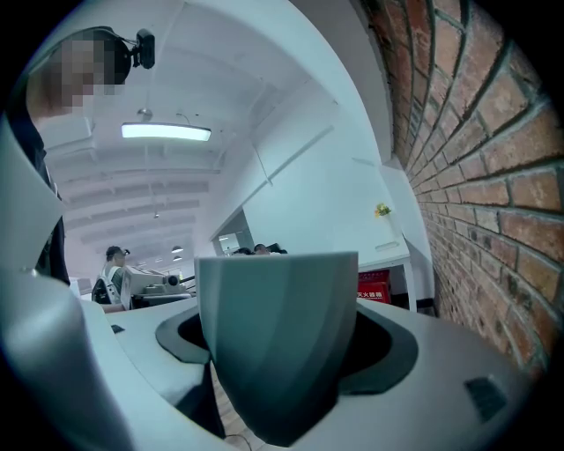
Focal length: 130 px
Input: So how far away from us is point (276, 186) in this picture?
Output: Roughly 2.04 meters
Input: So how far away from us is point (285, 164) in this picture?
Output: Roughly 1.80 meters
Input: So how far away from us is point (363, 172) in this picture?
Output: Roughly 1.18 meters
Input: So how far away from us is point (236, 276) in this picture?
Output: Roughly 0.06 meters
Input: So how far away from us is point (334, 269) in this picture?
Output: Roughly 0.07 meters
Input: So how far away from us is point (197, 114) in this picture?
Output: Roughly 1.46 meters
